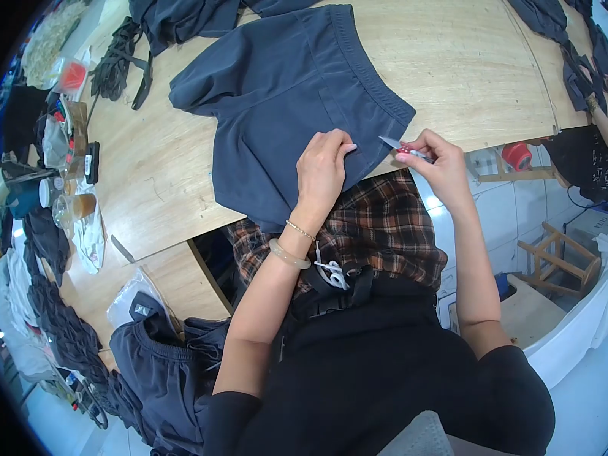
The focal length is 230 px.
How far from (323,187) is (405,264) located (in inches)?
7.59

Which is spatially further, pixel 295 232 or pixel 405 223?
pixel 405 223

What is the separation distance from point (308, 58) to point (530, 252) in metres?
1.853

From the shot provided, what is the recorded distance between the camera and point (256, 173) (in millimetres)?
369

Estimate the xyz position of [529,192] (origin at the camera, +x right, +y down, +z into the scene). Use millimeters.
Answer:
(1482, -244, 988)

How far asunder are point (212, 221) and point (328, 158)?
0.817 feet

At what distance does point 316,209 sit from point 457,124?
31.0 cm

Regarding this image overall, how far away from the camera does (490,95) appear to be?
0.298 meters

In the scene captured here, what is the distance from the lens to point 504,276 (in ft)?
3.555

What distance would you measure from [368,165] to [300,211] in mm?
131

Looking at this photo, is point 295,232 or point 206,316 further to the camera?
point 206,316

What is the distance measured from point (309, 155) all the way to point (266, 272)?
0.169m

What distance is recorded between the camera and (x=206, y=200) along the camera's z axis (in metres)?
0.408

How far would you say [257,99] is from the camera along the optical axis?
0.342m

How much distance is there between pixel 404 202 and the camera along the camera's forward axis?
0.391 m

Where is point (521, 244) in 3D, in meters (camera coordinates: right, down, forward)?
(1.496, 0.119, 1.085)

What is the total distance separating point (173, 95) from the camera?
0.303 meters

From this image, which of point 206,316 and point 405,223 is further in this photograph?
point 206,316

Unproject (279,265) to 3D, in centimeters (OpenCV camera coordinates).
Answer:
(-3.4, 5.2, 31.9)

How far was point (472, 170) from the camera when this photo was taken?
1.031 metres

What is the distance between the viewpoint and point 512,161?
0.474 meters
